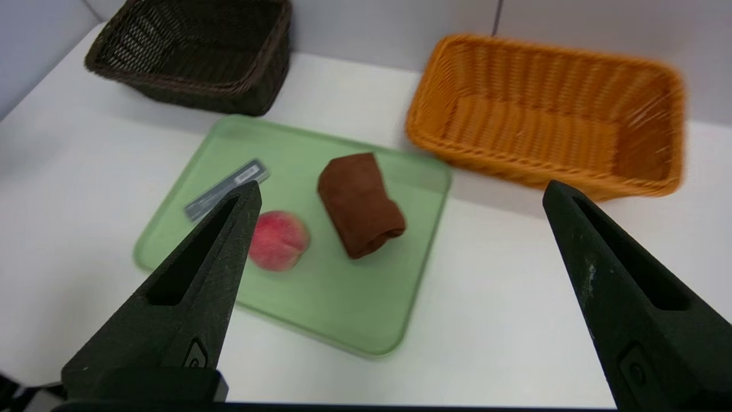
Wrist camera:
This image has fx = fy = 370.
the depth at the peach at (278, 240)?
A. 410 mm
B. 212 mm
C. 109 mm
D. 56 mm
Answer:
A. 410 mm
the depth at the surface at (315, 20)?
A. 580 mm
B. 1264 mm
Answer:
A. 580 mm
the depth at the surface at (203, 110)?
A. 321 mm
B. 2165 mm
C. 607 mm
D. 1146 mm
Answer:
C. 607 mm
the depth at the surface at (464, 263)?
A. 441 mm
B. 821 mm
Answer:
A. 441 mm
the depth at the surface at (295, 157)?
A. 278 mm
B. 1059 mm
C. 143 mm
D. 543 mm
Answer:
D. 543 mm
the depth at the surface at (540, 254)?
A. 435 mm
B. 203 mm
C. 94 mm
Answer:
A. 435 mm
